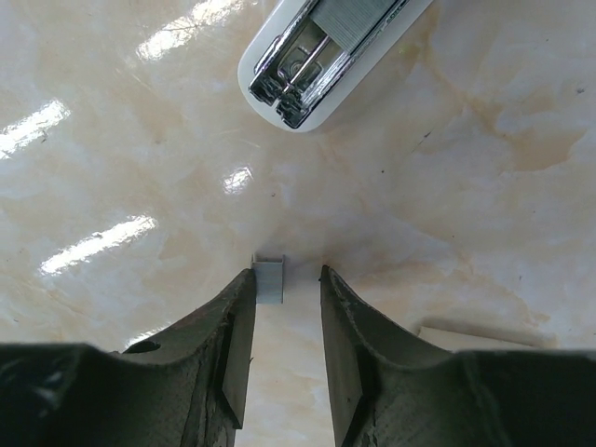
| stapler (x, y) | x=279, y=70 |
| depth reading for the table @ x=484, y=186 (inches) | 4.9 |
| 3D distance between the surface at x=351, y=297 and the surface at x=330, y=25 (inches) | 2.9 |
